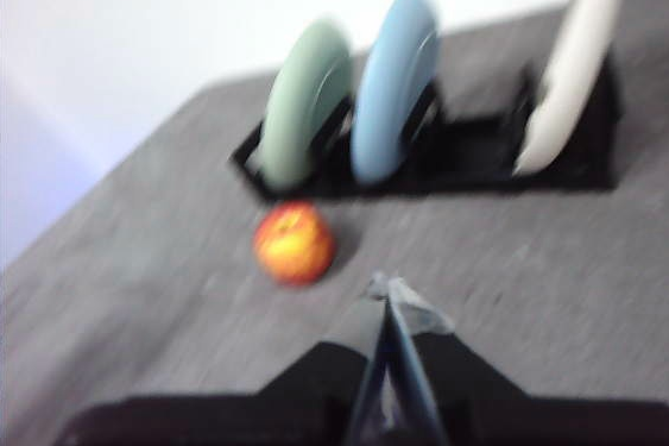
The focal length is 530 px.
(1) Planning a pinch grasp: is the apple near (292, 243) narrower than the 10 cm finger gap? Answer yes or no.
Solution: Yes
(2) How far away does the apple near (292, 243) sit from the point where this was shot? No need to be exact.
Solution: 47 cm
